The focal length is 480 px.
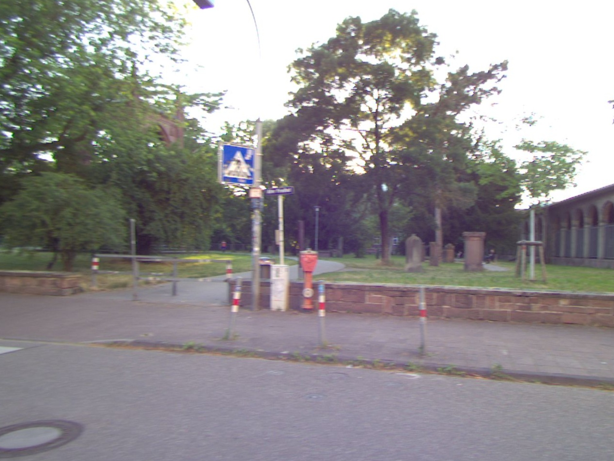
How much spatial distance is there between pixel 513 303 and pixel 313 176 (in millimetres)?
18434

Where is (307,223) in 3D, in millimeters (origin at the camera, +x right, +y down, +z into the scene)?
(184, -784, 52713)

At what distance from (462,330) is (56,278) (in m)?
9.77

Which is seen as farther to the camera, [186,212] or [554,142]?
[186,212]

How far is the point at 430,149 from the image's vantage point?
26648mm

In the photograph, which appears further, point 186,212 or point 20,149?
point 186,212

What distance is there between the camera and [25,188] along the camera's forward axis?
44.8 feet

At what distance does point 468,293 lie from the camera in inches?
360

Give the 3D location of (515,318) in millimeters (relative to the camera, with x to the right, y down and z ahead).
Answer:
(3994, 1608, 8761)

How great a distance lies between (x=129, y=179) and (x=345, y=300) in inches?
631

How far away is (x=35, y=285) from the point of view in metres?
12.3

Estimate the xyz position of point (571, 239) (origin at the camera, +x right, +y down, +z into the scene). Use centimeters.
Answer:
(2351, 74, 4058)

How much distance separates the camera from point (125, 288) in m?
13.0

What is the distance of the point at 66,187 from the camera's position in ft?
45.2

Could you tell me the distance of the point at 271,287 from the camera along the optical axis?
10108mm

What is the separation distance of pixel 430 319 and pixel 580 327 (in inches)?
102

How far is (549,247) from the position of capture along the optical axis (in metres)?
46.7

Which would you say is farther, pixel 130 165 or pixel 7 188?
pixel 130 165

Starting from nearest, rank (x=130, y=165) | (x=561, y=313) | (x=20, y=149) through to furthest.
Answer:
(x=561, y=313), (x=20, y=149), (x=130, y=165)

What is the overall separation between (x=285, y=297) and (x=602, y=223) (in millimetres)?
33225

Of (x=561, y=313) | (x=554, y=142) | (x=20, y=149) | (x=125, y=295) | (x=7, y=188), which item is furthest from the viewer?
(x=20, y=149)

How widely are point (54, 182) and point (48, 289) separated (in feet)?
16.7

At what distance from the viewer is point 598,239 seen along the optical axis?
3449 centimetres
